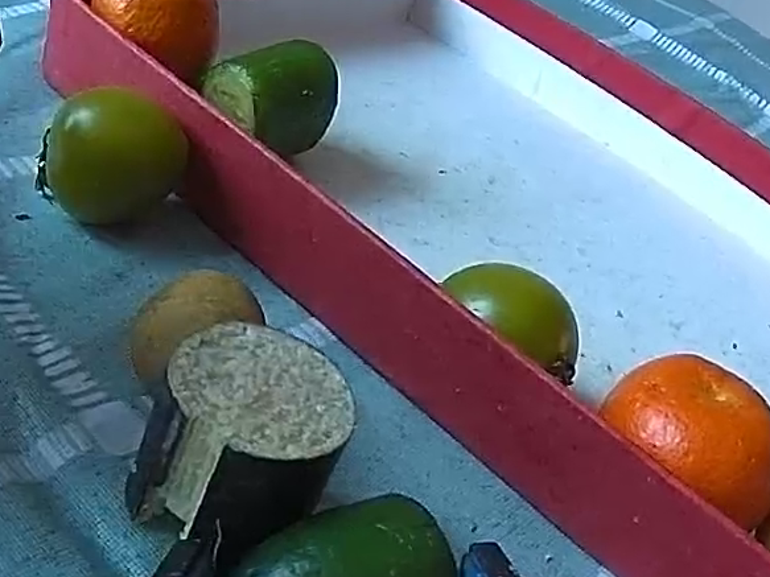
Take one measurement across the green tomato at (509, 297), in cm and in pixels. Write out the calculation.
True span: about 3.1 cm
Edges: (468, 265), (578, 350)
Span in the image = sqrt((578 - 468)^2 + (350 - 265)^2) = 139 px
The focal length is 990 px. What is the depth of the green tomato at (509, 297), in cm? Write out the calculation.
Distance = focal length * true span / span in the image = 990 * 3.1 / 139 = 22.1 cm
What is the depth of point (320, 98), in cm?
27.1
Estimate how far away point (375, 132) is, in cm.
31.8
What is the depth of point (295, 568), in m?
0.151
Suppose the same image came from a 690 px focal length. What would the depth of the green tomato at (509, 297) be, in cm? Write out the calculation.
Distance = focal length * true span / span in the image = 690 * 3.1 / 139 = 15.4 cm
